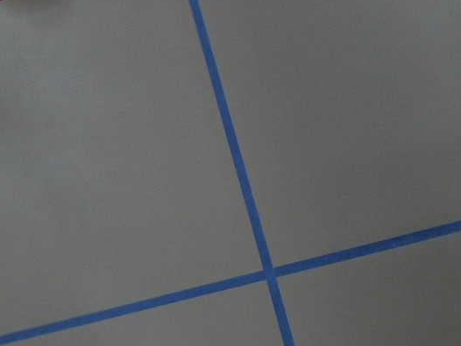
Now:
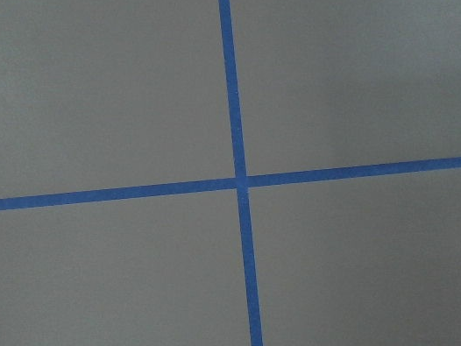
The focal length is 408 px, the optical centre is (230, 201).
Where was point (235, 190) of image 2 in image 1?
[265, 281]
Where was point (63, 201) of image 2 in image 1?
[125, 312]
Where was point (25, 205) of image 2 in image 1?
[96, 320]
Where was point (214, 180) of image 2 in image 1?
[245, 276]
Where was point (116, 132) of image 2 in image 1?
[157, 247]
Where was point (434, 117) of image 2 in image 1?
[442, 183]
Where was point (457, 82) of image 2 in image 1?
[459, 145]
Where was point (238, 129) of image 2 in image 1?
[259, 226]
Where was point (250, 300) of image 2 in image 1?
out of view
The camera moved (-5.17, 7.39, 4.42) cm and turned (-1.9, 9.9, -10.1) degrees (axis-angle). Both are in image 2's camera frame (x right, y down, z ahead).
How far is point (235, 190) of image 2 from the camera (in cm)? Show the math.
In image 1: (265, 281)
Lens distortion: small
Corrected for the turn = (265, 281) rotated by (1.9, -9.9, 10.1) degrees = (181, 266)
Shift in y = 266 - 190 = 76 px
Pixels from centre = 266 - 201 = 65 px
Depth = (focal length × move down - pixels from centre × move ahead) / shift = (408 × 7.39 - 65 × 4.42) / 76 = (3015.12 - 287.3) / 76 = 2727.82 / 76 = 35.9 cm
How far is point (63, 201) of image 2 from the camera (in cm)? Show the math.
In image 1: (125, 312)
Lens distortion: small
Corrected for the turn = (125, 312) rotated by (1.9, -9.9, 10.1) degrees = (29, 277)
Shift in y = 277 - 201 = 76 px
Pixels from centre = 277 - 201 = 76 px
Depth = (focal length × move down - pixels from centre × move ahead) / shift = (408 × 7.39 - 76 × 4.42) / 76 = (3015.12 - 335.92) / 76 = 2679.2 / 76 = 35.3 cm
